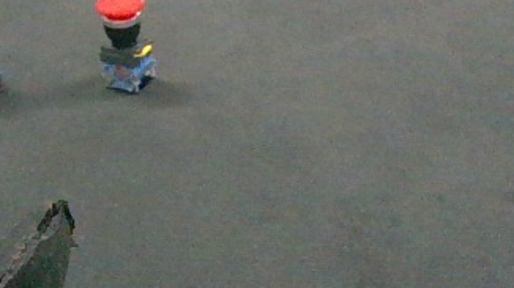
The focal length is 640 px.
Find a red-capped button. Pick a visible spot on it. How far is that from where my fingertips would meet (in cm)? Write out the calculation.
Where the fingertips would meet: pixel (321, 223), depth ~ 10.1 cm
Red-capped button: pixel (119, 5), depth ~ 50.0 cm
Forward = object depth - fingertip depth = 50.0 - 10.1 = 39.9 cm
Right of the fingertips ~ -12.4 cm
Down from the fingertips ~ -8.2 cm
Straight-line distance = sqrt(forward**2 + right**2 + down**2) = sqrt(39.9**2 + (-12.4)**2 + (-8.2)**2) = 42.6 cm
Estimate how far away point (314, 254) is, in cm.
38.3
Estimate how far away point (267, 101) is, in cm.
52.7
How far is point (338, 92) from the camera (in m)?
0.543
